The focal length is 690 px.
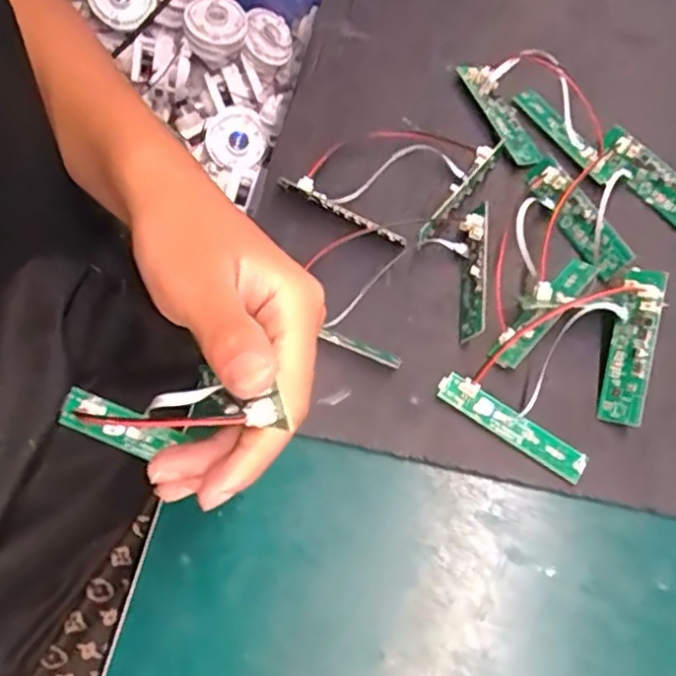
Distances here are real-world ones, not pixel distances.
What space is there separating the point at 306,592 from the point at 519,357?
0.165 metres

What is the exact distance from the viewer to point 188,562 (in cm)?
34.5

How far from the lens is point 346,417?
0.368m

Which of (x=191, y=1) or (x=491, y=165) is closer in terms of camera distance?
(x=491, y=165)

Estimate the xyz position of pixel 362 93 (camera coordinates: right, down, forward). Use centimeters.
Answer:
(1.6, -16.0, 44.9)

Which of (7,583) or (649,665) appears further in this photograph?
(7,583)

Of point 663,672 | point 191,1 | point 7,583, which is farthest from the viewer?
point 191,1

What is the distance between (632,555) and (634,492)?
0.103 feet

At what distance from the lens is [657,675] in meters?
0.321

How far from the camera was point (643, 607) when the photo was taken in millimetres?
334

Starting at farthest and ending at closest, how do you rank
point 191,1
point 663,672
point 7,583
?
point 191,1
point 7,583
point 663,672

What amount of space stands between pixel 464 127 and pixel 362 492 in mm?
233

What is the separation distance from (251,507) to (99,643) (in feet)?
0.458

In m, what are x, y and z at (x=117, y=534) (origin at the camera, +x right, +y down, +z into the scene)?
(-0.128, 0.115, 0.399)

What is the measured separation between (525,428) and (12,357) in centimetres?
26.6

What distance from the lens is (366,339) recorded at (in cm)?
38.7

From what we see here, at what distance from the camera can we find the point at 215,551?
0.346 meters

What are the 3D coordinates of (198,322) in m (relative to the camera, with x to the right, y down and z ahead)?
(-0.047, -0.005, 0.229)

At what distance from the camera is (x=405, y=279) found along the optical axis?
1.311 feet

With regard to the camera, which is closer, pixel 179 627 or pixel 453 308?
pixel 179 627

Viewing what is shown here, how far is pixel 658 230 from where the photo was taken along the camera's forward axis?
40.8 centimetres

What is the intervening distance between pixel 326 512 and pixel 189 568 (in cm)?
7.4

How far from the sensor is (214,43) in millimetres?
768
